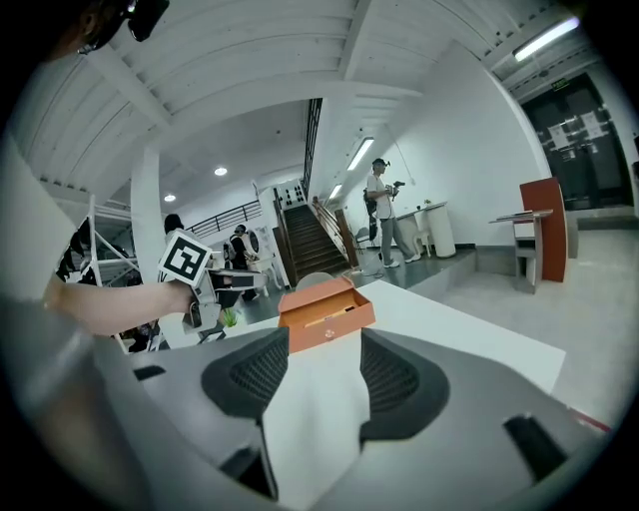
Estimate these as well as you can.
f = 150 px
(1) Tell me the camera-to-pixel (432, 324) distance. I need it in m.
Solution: The camera is 0.26 metres from pixel (432, 324).
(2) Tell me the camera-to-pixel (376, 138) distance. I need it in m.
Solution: I'd say 2.77 metres.
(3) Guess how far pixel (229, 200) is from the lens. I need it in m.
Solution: It's roughly 6.85 metres from the lens.
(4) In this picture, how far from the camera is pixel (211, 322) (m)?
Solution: The depth is 0.21 metres.
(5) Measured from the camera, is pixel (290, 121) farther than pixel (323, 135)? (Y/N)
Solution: Y
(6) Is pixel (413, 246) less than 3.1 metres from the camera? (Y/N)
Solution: Y
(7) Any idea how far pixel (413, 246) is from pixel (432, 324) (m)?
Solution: About 2.53 metres.
